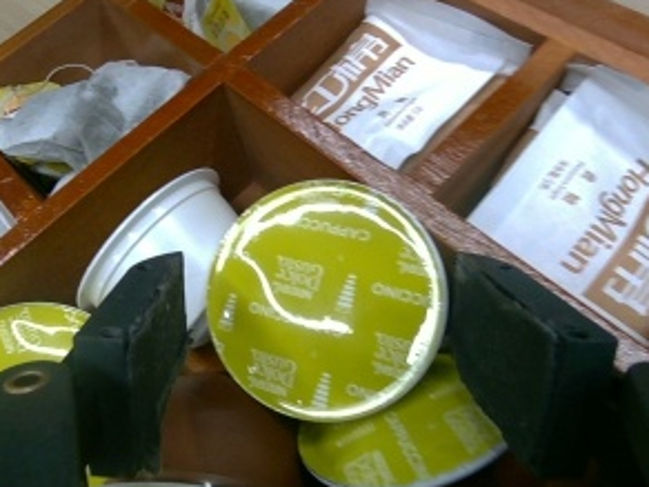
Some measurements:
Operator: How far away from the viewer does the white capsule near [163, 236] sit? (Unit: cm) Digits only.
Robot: 12
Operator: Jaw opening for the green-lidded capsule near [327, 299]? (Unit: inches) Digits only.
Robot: 2
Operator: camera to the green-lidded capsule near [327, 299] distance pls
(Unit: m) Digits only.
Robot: 0.11
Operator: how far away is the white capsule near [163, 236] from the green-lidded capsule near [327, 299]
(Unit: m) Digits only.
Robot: 0.04
